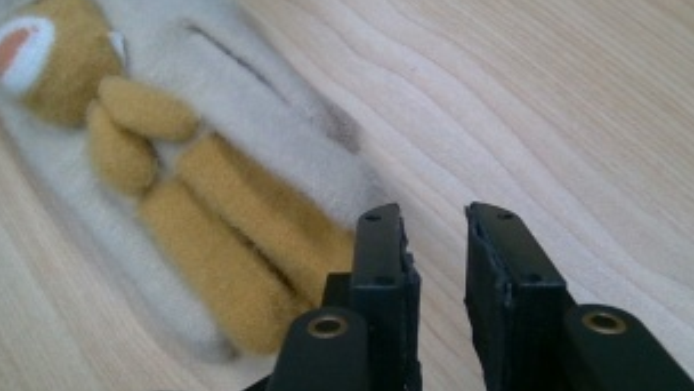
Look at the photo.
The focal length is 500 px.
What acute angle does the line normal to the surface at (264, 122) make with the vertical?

18°.

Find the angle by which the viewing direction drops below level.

66°.

